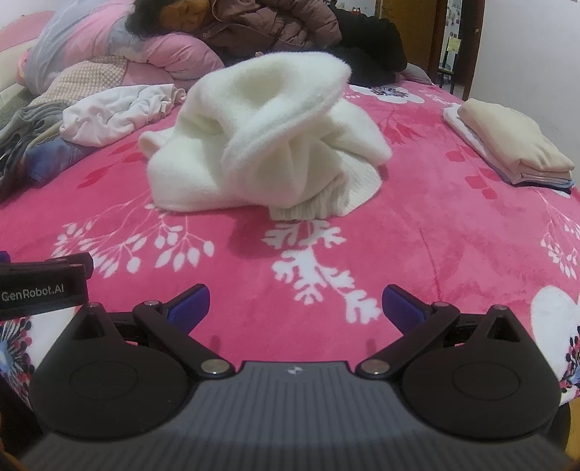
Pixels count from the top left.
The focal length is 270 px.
1. Say the depth of the cream-white fluffy knit sweater at (260,141).
7.0 inches.
2. If you measured straight from the cream-white fluffy knit sweater at (260,141) to the spot at (446,325) with a ruler, what would you get?
They're about 6.2 inches apart.
3. Determine the distance from the spot at (204,266) to the spot at (201,206).
Approximately 3.1 inches.
4. Looking at this photo, what's the depth of the spot at (118,237)?
It's roughly 9.9 inches from the lens.
5. Looking from the camera, how much further away is the spot at (204,266) than the spot at (446,325)?
About 6.3 inches further away.
6. Depth of the spot at (166,25) from the viewer?
Estimated at 20.8 inches.
